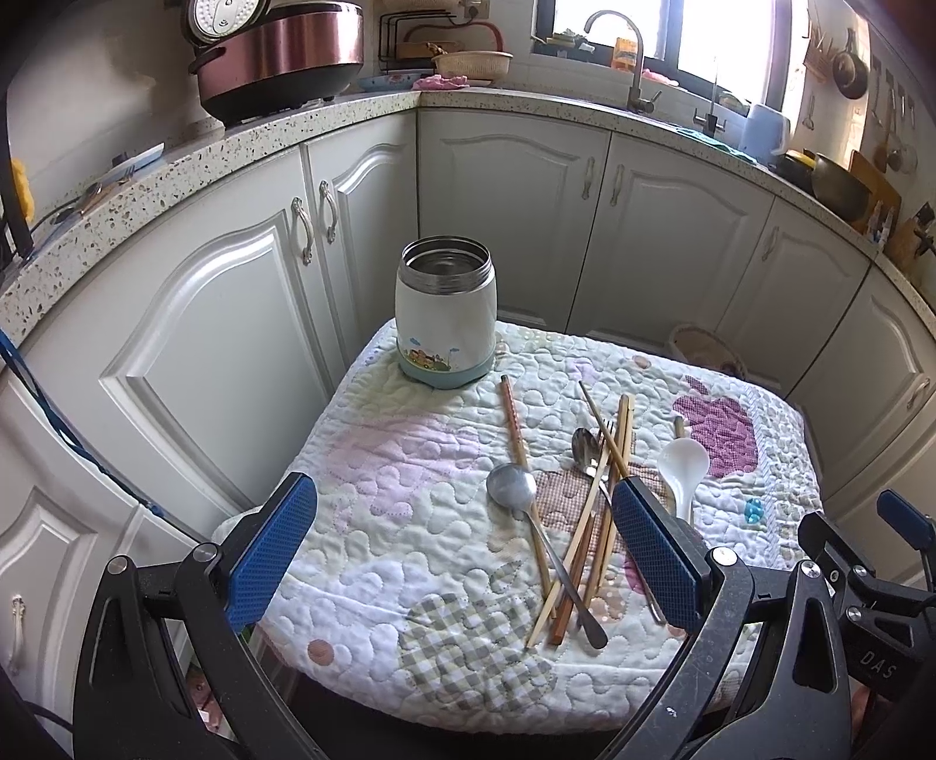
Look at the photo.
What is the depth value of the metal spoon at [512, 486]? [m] Roughly 0.292 metres.
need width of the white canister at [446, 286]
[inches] Probably around 3.7 inches.
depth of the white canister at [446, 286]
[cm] Looks like 29.2 centimetres.
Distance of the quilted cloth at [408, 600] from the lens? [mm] I'd estimate 230 millimetres.
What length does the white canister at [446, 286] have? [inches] About 6.0 inches.
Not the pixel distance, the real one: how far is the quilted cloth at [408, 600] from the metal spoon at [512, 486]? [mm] Somewhere around 126 millimetres.
